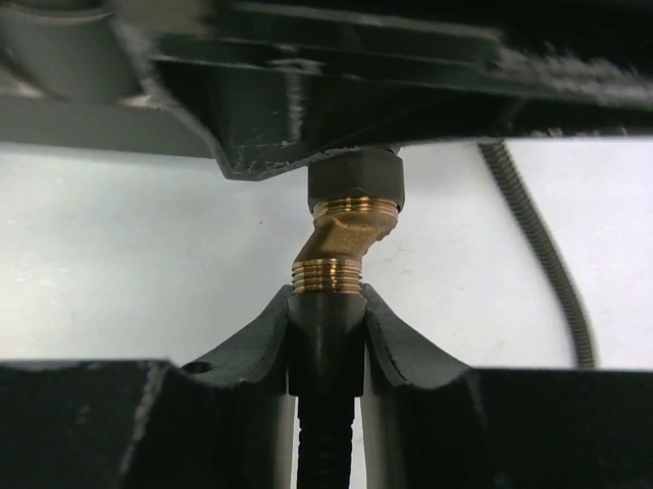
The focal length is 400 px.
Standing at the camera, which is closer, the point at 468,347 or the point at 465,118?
the point at 465,118

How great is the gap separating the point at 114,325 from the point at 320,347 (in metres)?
0.10

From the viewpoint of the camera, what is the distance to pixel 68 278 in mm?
146

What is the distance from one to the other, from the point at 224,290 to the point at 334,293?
84mm

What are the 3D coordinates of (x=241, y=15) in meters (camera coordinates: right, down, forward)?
(-0.012, -0.031, 0.053)

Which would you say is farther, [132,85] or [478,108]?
[132,85]

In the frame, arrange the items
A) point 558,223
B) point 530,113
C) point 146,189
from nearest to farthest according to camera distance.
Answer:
point 530,113
point 146,189
point 558,223

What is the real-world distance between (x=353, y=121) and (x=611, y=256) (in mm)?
332

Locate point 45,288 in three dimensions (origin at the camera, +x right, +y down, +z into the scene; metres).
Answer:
(-0.103, 0.015, 0.142)

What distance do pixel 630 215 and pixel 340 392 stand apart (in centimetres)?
36.0

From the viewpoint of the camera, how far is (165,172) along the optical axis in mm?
162

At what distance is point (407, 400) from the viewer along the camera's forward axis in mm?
48

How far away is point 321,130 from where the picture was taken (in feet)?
0.32

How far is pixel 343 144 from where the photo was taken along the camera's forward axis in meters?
0.10

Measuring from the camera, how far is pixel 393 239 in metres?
0.22

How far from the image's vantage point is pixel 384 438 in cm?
7.2

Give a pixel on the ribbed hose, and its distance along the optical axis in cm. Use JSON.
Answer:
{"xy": [541, 246], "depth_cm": 26.8}

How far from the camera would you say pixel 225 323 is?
0.571ft
